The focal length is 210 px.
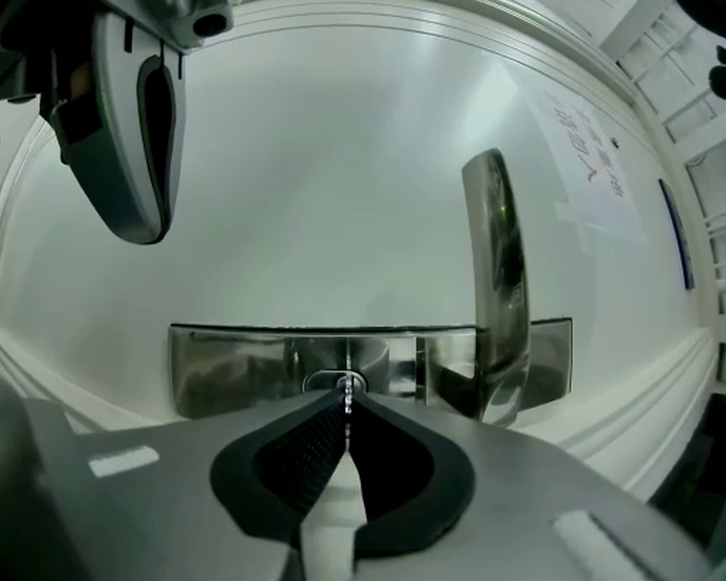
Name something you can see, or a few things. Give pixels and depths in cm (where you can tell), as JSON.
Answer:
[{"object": "plate", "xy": [233, 361], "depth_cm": 12.6}, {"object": "lever handle", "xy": [499, 289], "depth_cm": 8.7}, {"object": "thin metal key", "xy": [348, 384]}]

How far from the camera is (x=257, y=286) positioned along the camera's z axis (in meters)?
0.145

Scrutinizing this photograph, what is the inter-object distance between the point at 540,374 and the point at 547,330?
3.8cm

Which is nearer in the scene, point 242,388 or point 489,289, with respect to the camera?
point 489,289

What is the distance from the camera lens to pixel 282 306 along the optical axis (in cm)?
14.4

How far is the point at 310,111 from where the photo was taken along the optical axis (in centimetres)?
16.4

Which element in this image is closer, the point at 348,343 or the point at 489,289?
the point at 489,289

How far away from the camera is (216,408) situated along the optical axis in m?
0.123

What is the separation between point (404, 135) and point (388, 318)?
0.163m

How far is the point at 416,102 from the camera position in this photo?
173 mm

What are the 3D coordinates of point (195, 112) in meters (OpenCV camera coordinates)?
(-0.187, -0.199, 0.156)

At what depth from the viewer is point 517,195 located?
0.168 meters

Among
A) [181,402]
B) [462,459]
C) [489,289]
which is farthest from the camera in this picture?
[181,402]

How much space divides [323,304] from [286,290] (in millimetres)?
28

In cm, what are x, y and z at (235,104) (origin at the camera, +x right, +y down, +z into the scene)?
(-13.5, -19.8, 16.0)

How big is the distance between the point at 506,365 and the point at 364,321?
3.56 inches

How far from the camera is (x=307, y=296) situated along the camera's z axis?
0.479 ft

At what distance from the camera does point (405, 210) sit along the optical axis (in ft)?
0.519
